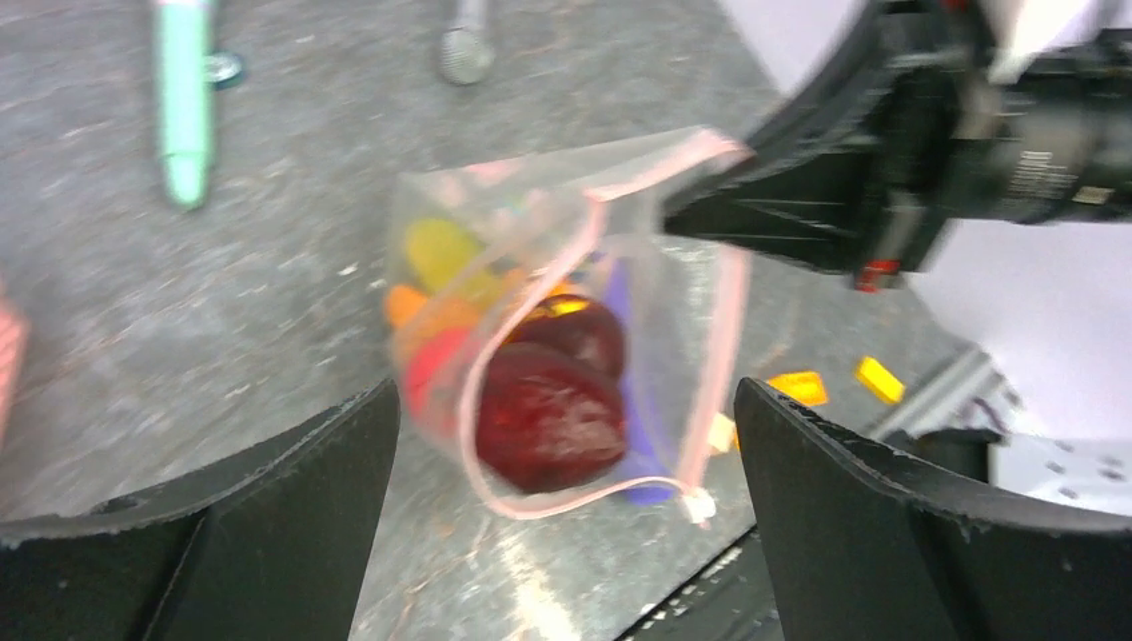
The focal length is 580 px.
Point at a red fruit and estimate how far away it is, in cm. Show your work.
Pixel: (551, 444)
Edge pixels: (544, 491), (563, 355)
Size in pixels = √((563 − 544)² + (491 − 355)²) = 137 px
Real size ≈ 6.4 cm
Distance from the camera = focal length × real size / size in pixels = 580 × 6.4 / 137 = 27.1 cm
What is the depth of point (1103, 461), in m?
0.388
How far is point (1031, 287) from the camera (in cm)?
64.6
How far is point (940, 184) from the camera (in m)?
0.186
